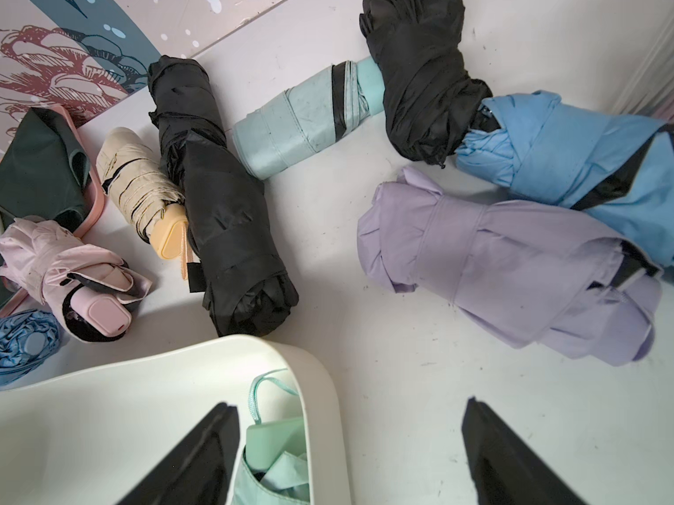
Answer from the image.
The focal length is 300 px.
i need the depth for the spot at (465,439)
I'd estimate 92 millimeters.
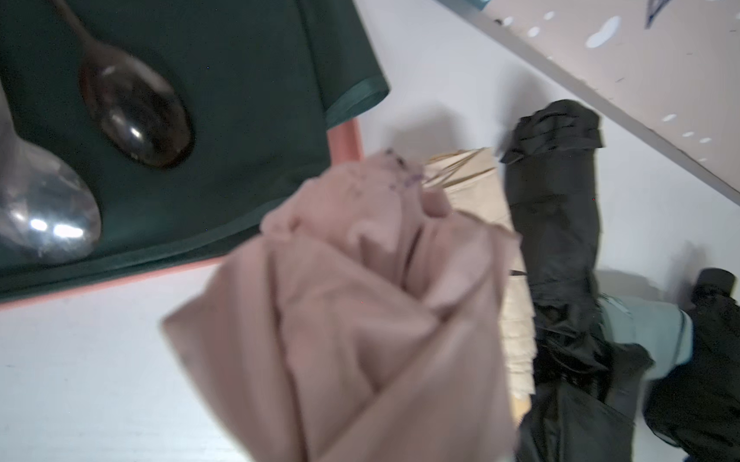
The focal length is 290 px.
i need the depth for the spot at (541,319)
I'd estimate 196 millimeters.
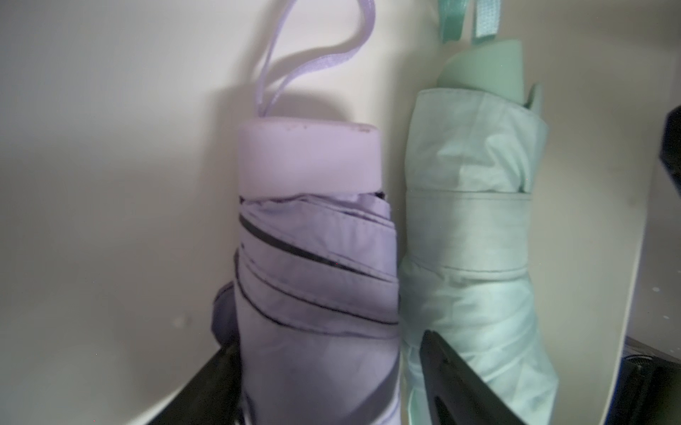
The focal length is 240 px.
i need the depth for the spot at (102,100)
I'd estimate 67 millimeters.
